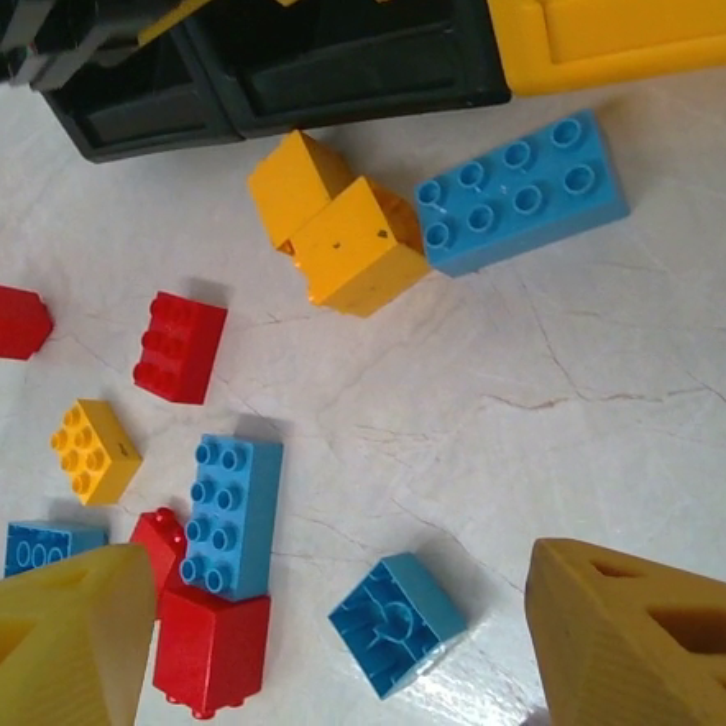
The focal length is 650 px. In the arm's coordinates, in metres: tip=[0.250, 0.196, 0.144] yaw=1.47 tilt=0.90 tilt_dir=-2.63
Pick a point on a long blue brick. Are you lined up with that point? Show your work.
Long blue brick: at (519, 191)
Going straight down, the gripper lands at: (591, 528)
Gap right in the picture: about -0.004 m
Gap up in the picture: about 0.103 m
Picture right, in the arm's axes = (cos(yaw), sin(yaw)) = (cos(1.47), sin(1.47)) = (0.101, 0.995)
Picture up, in the arm's axes = (-sin(yaw), cos(yaw)) = (-0.995, 0.101)
Move = gap right * picture right + gap up * picture up = -0.004 * (0.101, 0.995) + 0.103 * (-0.995, 0.101) = (-0.103, 0.006) m
Target = tip + move = (0.250, 0.196) + (-0.103, 0.006) = (0.147, 0.202) m
Length of the move = sqrt((-0.103)^2 + 0.006^2) = 0.103 m
Lined up (within 0.02 m)? 0.103 >= 0.02, so no
